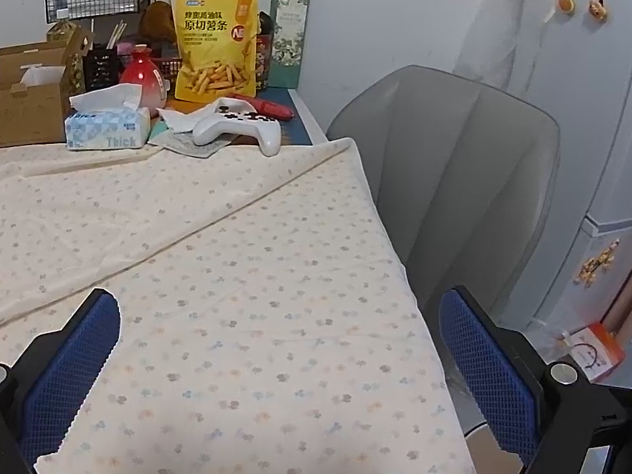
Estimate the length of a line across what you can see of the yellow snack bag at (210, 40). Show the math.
True size ≈ 17.7 cm
Edge pixels: (177, 40), (255, 42)
Size in the image = √((255 - 177)² + (42 - 40)²) = 78 px
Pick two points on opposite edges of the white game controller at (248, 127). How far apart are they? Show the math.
True size ≈ 14.1 cm
Edge pixels: (201, 120), (281, 132)
Size in the image = √((281 - 201)² + (132 - 120)²) = 81 px
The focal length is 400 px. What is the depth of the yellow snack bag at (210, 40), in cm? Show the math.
Depth = focal length · true size / size in the image = 400 · 17.7 / 78 = 90.8 cm
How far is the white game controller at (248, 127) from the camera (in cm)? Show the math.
Depth = focal length · true size / size in the image = 400 · 14.1 / 81 = 69.6 cm
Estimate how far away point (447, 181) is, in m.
0.696
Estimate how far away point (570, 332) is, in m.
1.056
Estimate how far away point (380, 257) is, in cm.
45.4
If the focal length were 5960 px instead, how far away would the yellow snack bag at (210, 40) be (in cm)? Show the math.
Depth = focal length · true size / size in the image = 5960 · 17.7 / 78 = 1352.5 cm
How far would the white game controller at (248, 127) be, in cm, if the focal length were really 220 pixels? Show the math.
Depth = focal length · true size / size in the image = 220 · 14.1 / 81 = 38.3 cm
